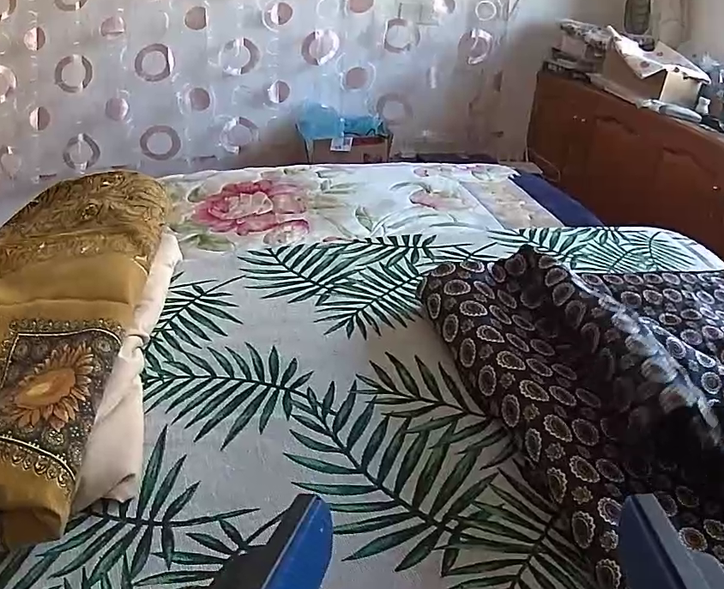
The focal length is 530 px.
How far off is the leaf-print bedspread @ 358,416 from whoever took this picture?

0.26 meters

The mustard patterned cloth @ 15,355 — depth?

0.23 meters

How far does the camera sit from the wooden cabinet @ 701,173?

1.38 meters

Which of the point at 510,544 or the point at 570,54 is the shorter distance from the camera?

the point at 510,544

